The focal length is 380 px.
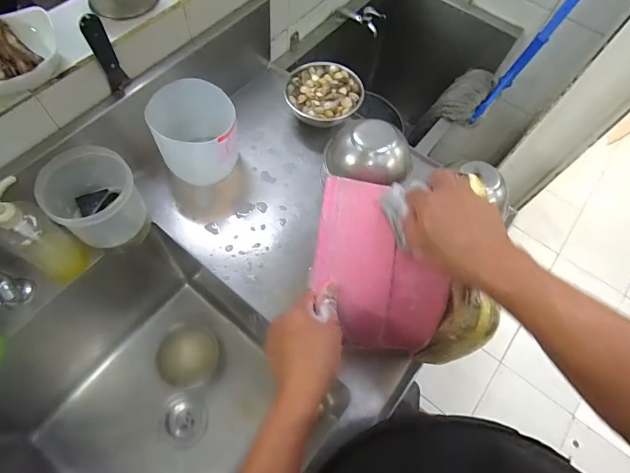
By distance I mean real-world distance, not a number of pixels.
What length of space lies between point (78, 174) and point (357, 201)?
0.509 metres

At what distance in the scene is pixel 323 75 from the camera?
0.848 meters

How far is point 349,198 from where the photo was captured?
1.660ft

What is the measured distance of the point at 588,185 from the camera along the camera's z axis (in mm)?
1943

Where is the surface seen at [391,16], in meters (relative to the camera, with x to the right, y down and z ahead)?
(0.278, -0.804, 1.400)

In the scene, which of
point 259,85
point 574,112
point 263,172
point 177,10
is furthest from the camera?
point 574,112

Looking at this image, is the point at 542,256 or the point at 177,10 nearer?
the point at 177,10

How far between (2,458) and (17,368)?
0.641 feet

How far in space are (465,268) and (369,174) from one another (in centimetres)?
35.0

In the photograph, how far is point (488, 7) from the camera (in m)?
1.183

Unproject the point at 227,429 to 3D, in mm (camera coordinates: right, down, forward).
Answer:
(-213, 465, 907)

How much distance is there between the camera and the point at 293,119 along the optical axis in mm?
890

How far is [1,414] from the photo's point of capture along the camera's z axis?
0.772m

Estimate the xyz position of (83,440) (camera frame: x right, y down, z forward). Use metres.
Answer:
(-0.533, 0.468, 0.848)

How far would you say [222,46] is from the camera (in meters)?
0.884

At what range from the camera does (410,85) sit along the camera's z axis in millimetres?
1518

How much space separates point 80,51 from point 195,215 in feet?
1.082

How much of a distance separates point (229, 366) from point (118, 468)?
321 mm

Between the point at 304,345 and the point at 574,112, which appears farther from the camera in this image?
the point at 574,112

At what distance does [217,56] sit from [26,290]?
0.633m

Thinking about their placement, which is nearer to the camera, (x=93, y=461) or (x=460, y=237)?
(x=460, y=237)

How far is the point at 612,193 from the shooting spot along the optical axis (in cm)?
193.0

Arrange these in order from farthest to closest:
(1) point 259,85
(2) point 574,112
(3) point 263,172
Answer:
(2) point 574,112 → (1) point 259,85 → (3) point 263,172
